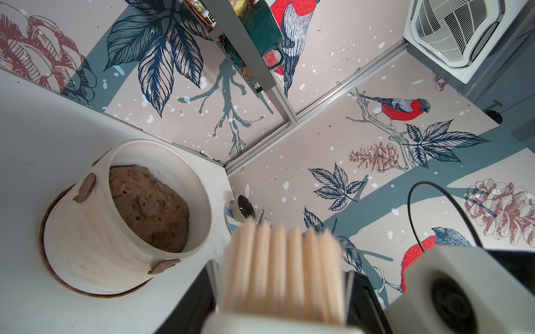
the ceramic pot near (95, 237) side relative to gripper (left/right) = left
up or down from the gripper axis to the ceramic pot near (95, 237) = down
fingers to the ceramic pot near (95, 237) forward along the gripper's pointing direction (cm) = 10.6
